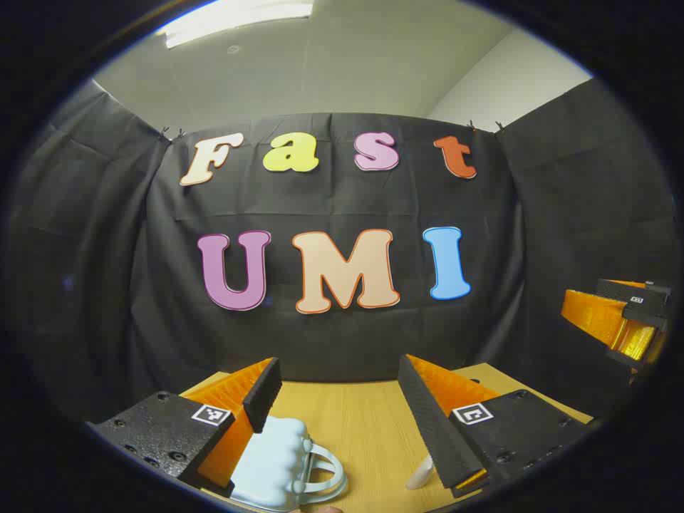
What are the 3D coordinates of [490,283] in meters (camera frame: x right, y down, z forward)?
(0.578, 0.118, 0.747)

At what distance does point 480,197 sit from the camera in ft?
2.64

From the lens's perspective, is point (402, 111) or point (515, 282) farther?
point (402, 111)

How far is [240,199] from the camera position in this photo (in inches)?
30.08

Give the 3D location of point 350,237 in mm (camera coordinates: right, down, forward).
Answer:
(27, -71, 755)

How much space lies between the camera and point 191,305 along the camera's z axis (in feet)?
2.33

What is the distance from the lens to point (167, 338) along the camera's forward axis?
682mm

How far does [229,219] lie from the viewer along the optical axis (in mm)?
747

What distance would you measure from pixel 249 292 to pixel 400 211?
0.61 metres

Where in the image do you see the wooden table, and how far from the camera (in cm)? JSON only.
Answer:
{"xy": [355, 420], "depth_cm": 43.7}

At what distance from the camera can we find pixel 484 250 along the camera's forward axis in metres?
0.77

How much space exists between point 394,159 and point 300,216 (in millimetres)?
463

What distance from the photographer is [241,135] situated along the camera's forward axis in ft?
2.76

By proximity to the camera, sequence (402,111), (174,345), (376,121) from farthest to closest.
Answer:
(402,111) > (376,121) > (174,345)

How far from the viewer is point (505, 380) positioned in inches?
18.90

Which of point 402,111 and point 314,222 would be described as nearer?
point 314,222

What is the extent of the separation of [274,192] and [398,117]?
0.70 m

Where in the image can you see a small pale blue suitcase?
(282, 463)

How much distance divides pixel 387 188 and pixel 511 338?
2.703ft
